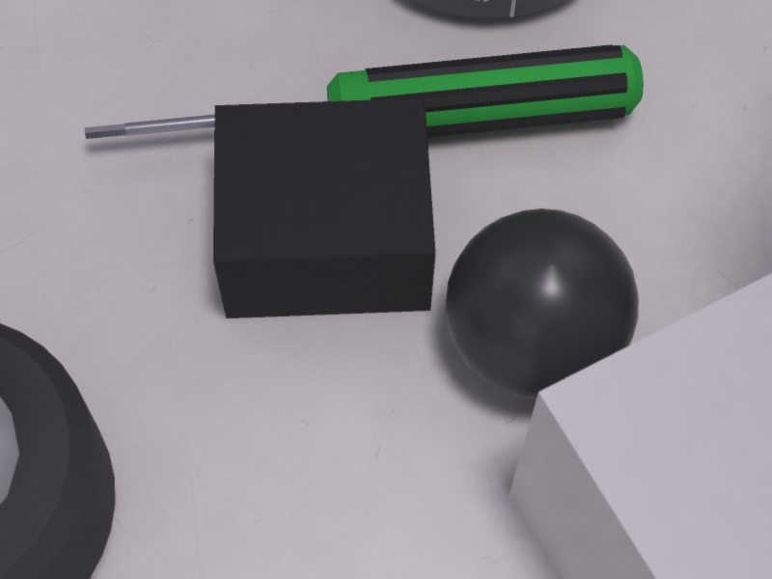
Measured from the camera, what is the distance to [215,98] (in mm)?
355

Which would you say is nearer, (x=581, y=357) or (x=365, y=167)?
(x=581, y=357)

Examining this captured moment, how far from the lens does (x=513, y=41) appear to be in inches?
14.32

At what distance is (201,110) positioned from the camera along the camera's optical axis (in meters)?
0.353

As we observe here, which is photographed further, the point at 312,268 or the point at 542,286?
the point at 312,268

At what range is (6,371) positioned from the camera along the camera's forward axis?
0.283 meters

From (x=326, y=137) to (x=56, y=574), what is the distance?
0.113 meters

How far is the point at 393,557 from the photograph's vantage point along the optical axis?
0.302 meters

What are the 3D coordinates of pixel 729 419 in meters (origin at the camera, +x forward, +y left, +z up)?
(0.250, -0.063, -0.024)

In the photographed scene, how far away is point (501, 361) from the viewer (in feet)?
0.955

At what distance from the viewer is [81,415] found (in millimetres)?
282

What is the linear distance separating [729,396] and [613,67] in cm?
11.4

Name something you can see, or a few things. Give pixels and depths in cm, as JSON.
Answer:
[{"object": "block", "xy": [322, 207], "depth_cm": 30.6}]

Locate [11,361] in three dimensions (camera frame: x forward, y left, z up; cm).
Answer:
(28.4, 7.8, -1.5)

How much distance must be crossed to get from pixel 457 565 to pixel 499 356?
0.159 ft

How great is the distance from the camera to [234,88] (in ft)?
1.169

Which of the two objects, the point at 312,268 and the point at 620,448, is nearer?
the point at 620,448
